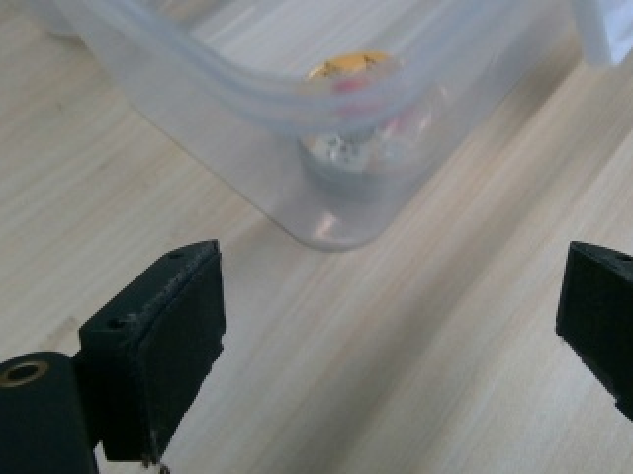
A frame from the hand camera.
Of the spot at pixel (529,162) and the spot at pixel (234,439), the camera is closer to the spot at pixel (234,439).
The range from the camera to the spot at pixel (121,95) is 244 millimetres.
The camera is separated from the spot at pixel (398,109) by 224 millimetres.
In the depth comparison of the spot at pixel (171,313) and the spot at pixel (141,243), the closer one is the spot at pixel (171,313).
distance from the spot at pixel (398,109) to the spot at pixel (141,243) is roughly 144 millimetres
